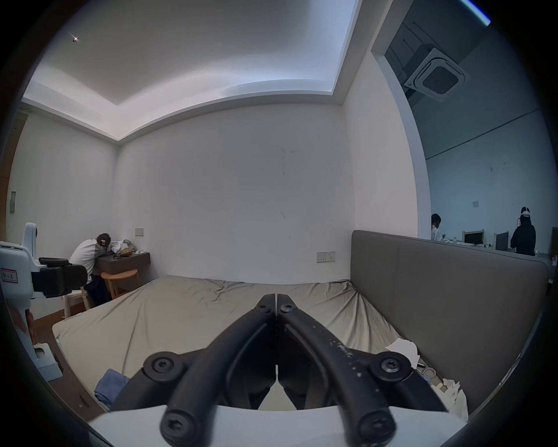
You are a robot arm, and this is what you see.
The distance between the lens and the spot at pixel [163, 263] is 1.59 m.
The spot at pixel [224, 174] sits 1.53 m from the camera.
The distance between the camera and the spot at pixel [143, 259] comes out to 1.48 m.
